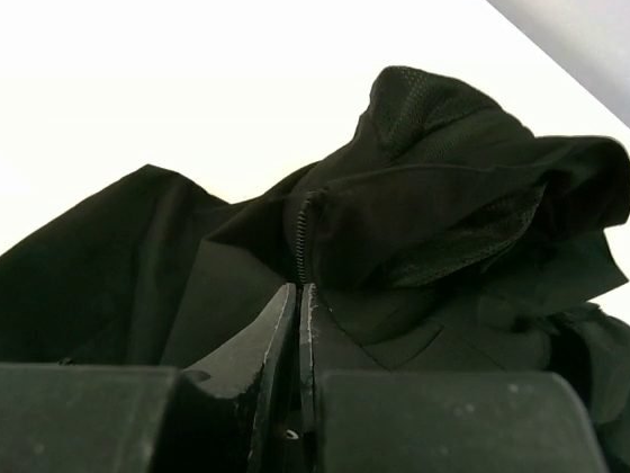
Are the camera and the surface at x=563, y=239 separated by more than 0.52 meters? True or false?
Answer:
False.
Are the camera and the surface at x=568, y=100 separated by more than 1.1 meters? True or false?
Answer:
False.
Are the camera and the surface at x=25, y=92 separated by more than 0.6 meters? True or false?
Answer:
False.
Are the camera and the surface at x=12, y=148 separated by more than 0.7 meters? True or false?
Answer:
False.
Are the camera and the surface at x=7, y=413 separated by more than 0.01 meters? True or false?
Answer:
True.
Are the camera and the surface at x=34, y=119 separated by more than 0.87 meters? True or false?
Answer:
False.
